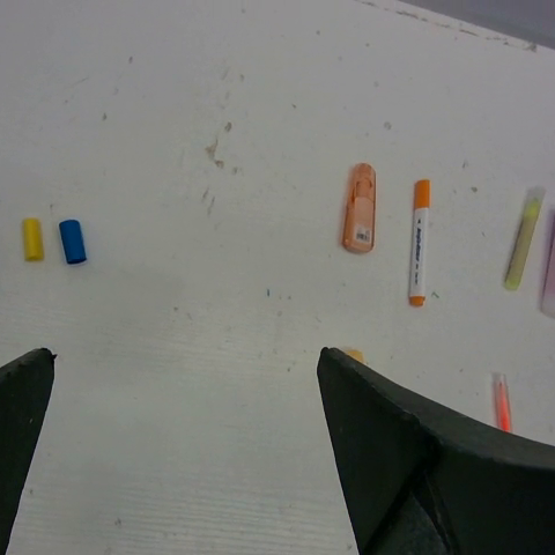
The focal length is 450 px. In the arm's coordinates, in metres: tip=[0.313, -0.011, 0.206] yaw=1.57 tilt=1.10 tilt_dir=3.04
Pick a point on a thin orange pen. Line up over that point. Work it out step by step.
Thin orange pen: pixel (498, 378)
Spot straight below the gripper: (149, 378)
Error right in the picture: about 0.311 m
Error up in the picture: about 0.001 m
Picture right, in the arm's axes = (cos(yaw), sin(yaw)) = (cos(1.57), sin(1.57)) = (0.001, 1.000)
Picture up, in the arm's axes = (-sin(yaw), cos(yaw)) = (-1.000, 0.001)
Move = error right * picture right + error up * picture up = 0.311 * (0.001, 1.000) + 0.001 * (-1.000, 0.001) = (-0.001, 0.311) m
Goal = tip + move = (0.313, -0.011) + (-0.001, 0.311) = (0.312, 0.300) m
Distance to move = sqrt((-0.001)^2 + 0.311^2) = 0.311 m
Lined up before moving (within 0.02 m)? 0.311 >= 0.02, so no
